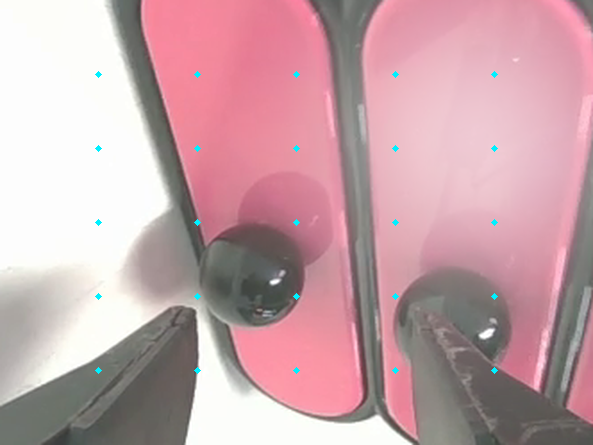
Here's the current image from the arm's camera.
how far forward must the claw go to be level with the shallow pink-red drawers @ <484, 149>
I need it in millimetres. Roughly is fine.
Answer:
33 mm
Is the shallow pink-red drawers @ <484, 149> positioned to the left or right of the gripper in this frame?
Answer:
Right
